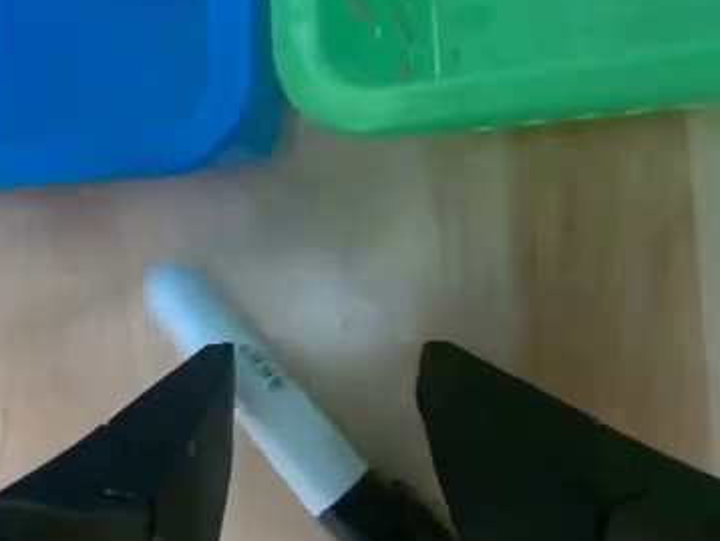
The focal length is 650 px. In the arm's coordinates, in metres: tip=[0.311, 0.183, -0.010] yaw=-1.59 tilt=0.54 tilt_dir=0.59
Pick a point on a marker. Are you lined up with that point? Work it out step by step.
Marker: pixel (367, 507)
Going straight down, the gripper lands at: (339, 374)
Gap right in the image ≈ 0.004 m
Gap up in the image ≈ -0.022 m
Image right, in the arm's axes = (cos(yaw), sin(yaw)) = (cos(-1.59), sin(-1.59)) = (-0.019, -1.000)
Image up, in the arm's axes = (-sin(yaw), cos(yaw)) = (1.000, -0.019)
Move = gap right × image right + gap up × image up = 0.004 × (-0.019, -1.000) + (-0.022) × (1.000, -0.019) = (-0.022, -0.004) m
Target = tip + move = (0.311, 0.183) + (-0.022, -0.004) = (0.289, 0.179) m
Length of the move = √((-0.022)² + (-0.004)²) = 0.022 m
Lined up (within 0.02 m)? 0.022 ≥ 0.02, so no
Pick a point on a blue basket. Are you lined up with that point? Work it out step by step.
Blue basket: pixel (5, 41)
Going straight down, the gripper lands at: (339, 374)
Gap right in the image ≈ -0.068 m
Gap up in the image ≈ 0.067 m
Image right, in the arm's axes = (cos(yaw), sin(yaw)) = (cos(-1.59), sin(-1.59)) = (-0.019, -1.000)
Image up, in the arm's axes = (-sin(yaw), cos(yaw)) = (1.000, -0.019)
Move = gap right × image right + gap up × image up = -0.068 × (-0.019, -1.000) + 0.067 × (1.000, -0.019) = (0.068, 0.067) m
Target = tip + move = (0.311, 0.183) + (0.068, 0.067) = (0.379, 0.250) m
Length of the move = √(0.068² + 0.067²) = 0.095 m
Lined up (within 0.02 m)? 0.095 ≥ 0.02, so no
